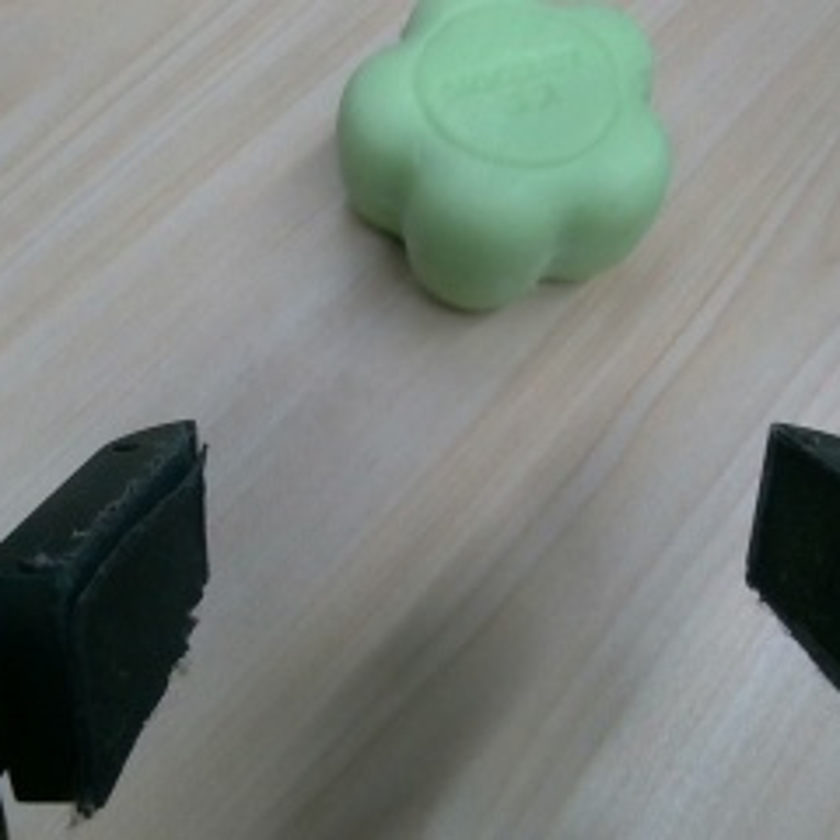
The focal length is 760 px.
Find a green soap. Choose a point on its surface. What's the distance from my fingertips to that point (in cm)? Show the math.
Where the fingertips would meet: pixel (478, 470), depth ≈ 11.4 cm
Green soap: pixel (498, 131), depth ≈ 13.6 cm
Ahead = object depth - fingertip depth = 13.6 - 11.4 = 2.2 cm
Right of the fingertips ≈ 0.6 cm
Down from the fingertips ≈ -5.9 cm
Total distance = √(ahead² + right² + down²) = √(2.2² + 0.6² + (-5.9)²) = 6.3 cm
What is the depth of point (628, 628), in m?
0.14
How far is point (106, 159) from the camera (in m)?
0.17
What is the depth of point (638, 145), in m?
0.14
